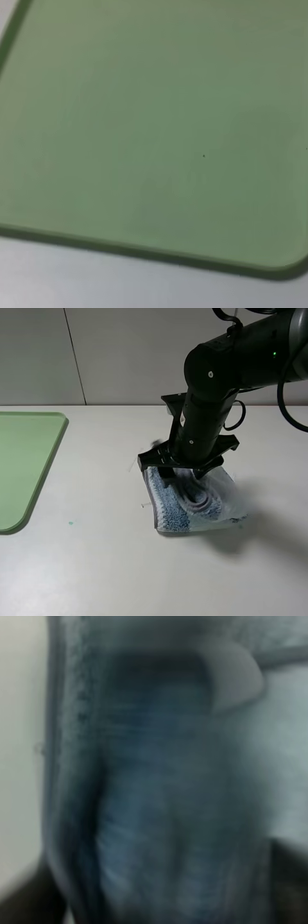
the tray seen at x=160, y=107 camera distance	0.456 m
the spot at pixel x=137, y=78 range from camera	0.474 m
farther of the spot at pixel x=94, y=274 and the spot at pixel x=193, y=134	the spot at pixel x=193, y=134
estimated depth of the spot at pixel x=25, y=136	0.439 m
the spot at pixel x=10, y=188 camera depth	0.413 m
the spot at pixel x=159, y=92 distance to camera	0.465 m
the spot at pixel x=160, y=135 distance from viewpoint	0.441 m
